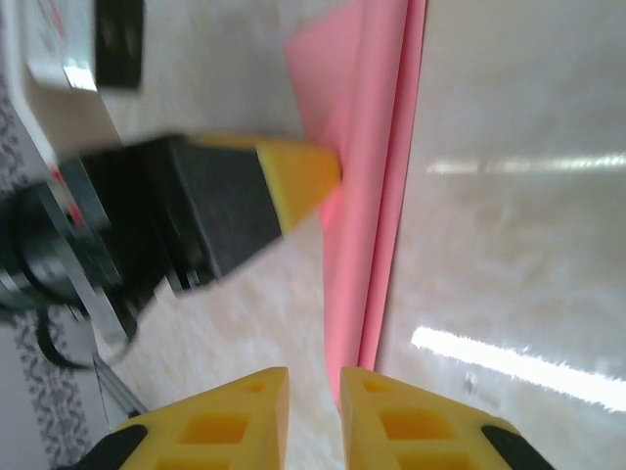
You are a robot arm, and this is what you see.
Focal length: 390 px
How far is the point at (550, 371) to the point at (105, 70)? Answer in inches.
6.9 in
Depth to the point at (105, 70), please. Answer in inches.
4.9 in
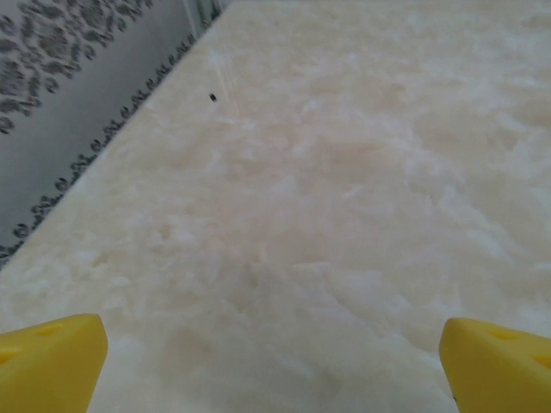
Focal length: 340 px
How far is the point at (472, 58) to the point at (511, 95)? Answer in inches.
2.4 in
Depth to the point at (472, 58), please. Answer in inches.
12.2 in
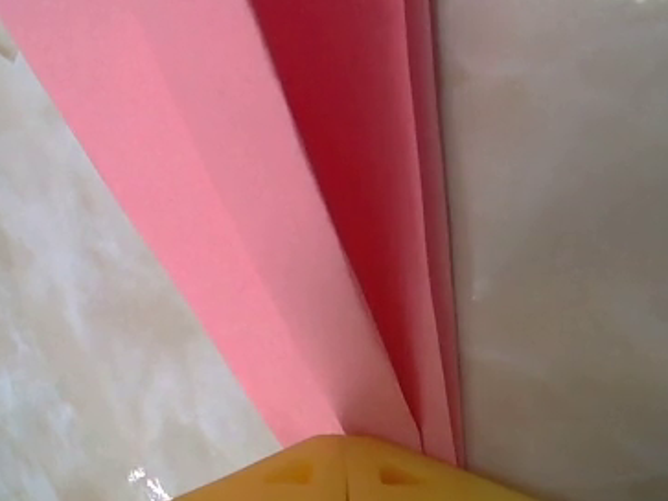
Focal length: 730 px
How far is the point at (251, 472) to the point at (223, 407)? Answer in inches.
1.2 in
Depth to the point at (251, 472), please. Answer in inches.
3.2 in
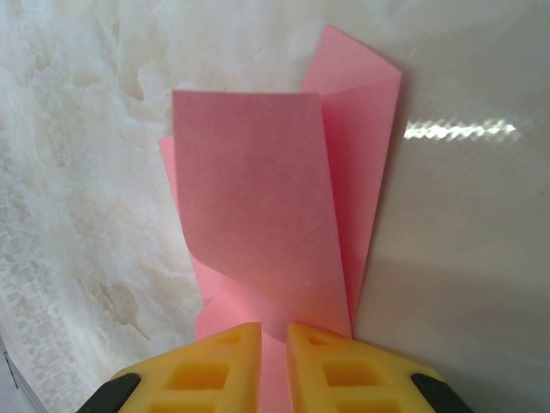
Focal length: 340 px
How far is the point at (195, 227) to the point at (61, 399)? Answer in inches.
15.5 in
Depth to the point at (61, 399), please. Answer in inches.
13.9 in
